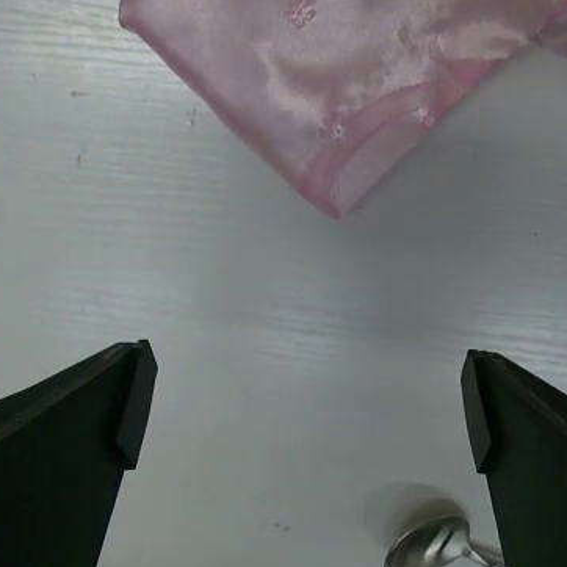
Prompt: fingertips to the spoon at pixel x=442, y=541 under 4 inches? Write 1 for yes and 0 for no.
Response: 0

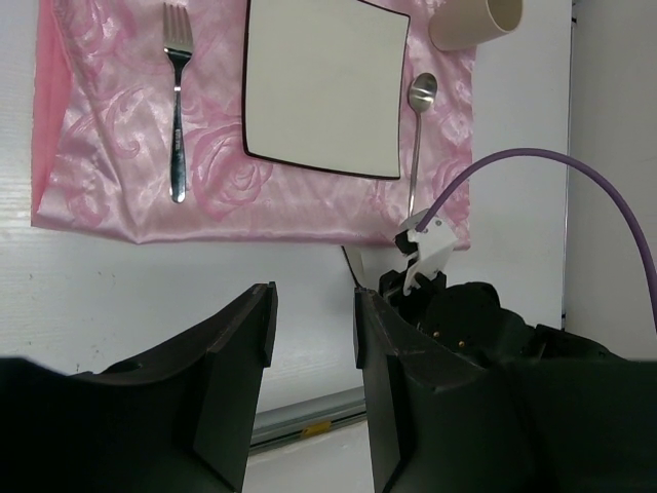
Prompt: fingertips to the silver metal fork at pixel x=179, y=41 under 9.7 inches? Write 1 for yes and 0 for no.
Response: 0

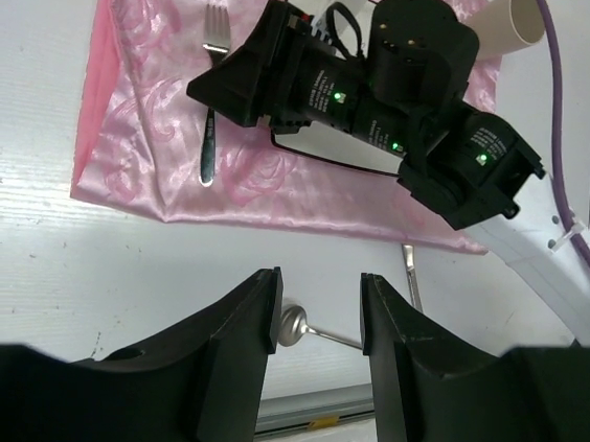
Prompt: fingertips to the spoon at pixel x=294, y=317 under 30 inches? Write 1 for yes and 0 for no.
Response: 1

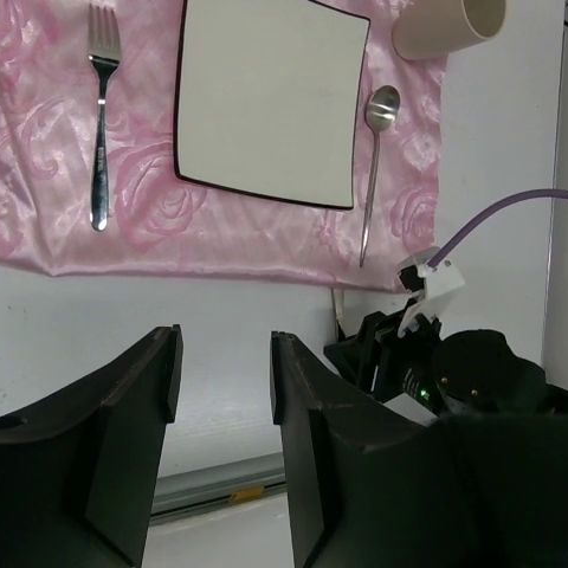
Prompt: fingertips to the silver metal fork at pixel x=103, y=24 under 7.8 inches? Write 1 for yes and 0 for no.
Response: 0

